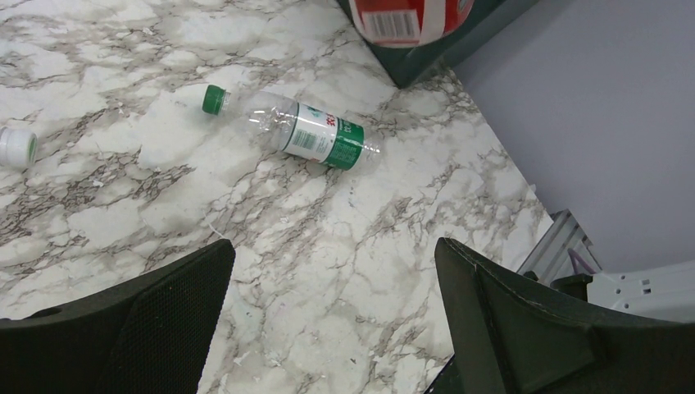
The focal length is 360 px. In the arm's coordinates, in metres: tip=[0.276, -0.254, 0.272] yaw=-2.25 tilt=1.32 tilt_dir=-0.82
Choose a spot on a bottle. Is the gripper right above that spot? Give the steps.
Bottle: at (295, 129)
Where the gripper would land: (219, 311)
Error right in the image ≈ 0.048 m
Error up in the image ≈ 0.202 m
Image right, in the arm's axes = (cos(yaw), sin(yaw)) = (cos(-2.25), sin(-2.25)) = (-0.628, -0.778)
Image up, in the arm's axes = (-sin(yaw), cos(yaw)) = (0.778, -0.628)
Move = error right × image right + error up × image up = 0.048 × (-0.628, -0.778) + 0.202 × (0.778, -0.628) = (0.127, -0.164) m
Goal = tip + move = (0.276, -0.254) + (0.127, -0.164) = (0.403, -0.418) m
Length of the move = √(0.127² + (-0.164)²) = 0.207 m
Lined up (within 0.02 m)? 0.207 ≥ 0.02, so no
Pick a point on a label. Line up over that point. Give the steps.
Label: at (326, 139)
Where the gripper would land: (219, 311)
Error right in the image ≈ 0.088 m
Error up in the image ≈ 0.200 m
Image right, in the arm's axes = (cos(yaw), sin(yaw)) = (cos(-2.25), sin(-2.25)) = (-0.628, -0.778)
Image up, in the arm's axes = (-sin(yaw), cos(yaw)) = (0.778, -0.628)
Move = error right × image right + error up × image up = 0.088 × (-0.628, -0.778) + 0.200 × (0.778, -0.628) = (0.100, -0.194) m
Goal = tip + move = (0.276, -0.254) + (0.100, -0.194) = (0.376, -0.448) m
Length of the move = √(0.100² + (-0.194)²) = 0.218 m
Lined up already (within 0.02 m)? 0.218 ≥ 0.02, so no
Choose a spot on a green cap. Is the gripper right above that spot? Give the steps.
Green cap: at (213, 100)
Where the gripper would land: (219, 311)
Error right in the image ≈ -0.045 m
Error up in the image ≈ 0.220 m
Image right, in the arm's axes = (cos(yaw), sin(yaw)) = (cos(-2.25), sin(-2.25)) = (-0.628, -0.778)
Image up, in the arm's axes = (-sin(yaw), cos(yaw)) = (0.778, -0.628)
Move = error right × image right + error up × image up = -0.045 × (-0.628, -0.778) + 0.220 × (0.778, -0.628) = (0.199, -0.103) m
Goal = tip + move = (0.276, -0.254) + (0.199, -0.103) = (0.475, -0.357) m
Length of the move = √(0.199² + (-0.103)²) = 0.224 m
Lined up (within 0.02 m)? 0.224 ≥ 0.02, so no
